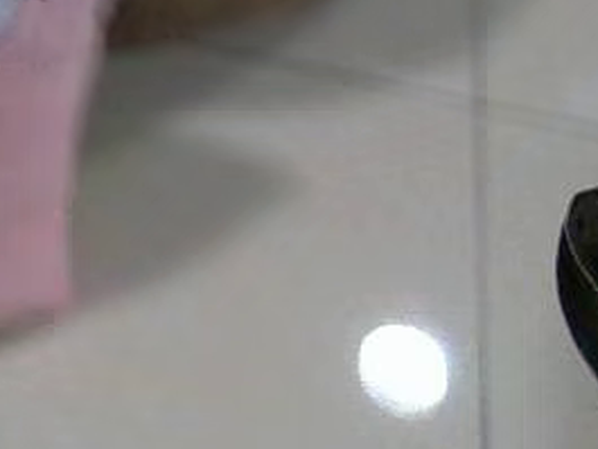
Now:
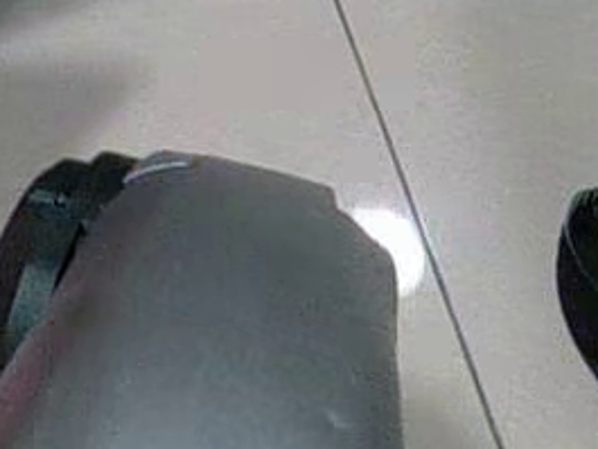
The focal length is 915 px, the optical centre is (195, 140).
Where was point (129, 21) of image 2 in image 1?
[306, 134]
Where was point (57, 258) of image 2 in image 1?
moved
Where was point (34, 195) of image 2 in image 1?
moved
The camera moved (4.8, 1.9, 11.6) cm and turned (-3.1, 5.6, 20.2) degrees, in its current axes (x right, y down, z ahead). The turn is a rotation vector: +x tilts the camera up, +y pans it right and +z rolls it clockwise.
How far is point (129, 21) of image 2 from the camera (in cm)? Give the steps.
Same point in image 1: (306, 134)
Lens distortion: small
With the camera's turn undone = (306, 134) rotated by (3.1, -5.6, -20.2) degrees = (201, 63)
Shift in x = 201 − 129 = 72 px
Pixels from centre = 201 − 195 = 6 px
Depth = (focal length × move right − pixels from centre × move ahead) / shift = (915 × 4.8 − 6 × 11.6) / 72 = (4392 − 69.6) / 72 = 4322.4 / 72 = 60.0 cm
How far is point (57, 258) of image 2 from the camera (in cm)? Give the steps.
Same point in image 1: it moved, so can't triangulate
Depth ≈ 18.9 cm
